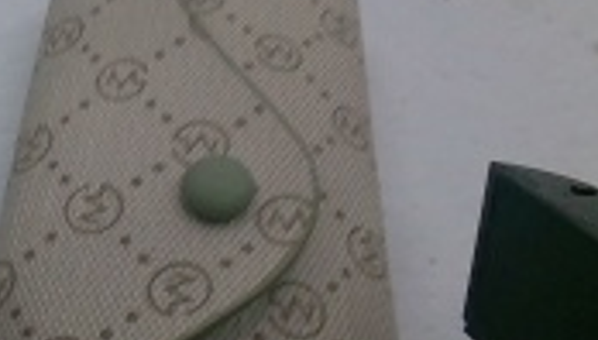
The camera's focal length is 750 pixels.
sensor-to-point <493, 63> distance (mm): 176
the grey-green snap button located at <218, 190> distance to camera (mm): 102
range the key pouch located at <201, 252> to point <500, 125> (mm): 88
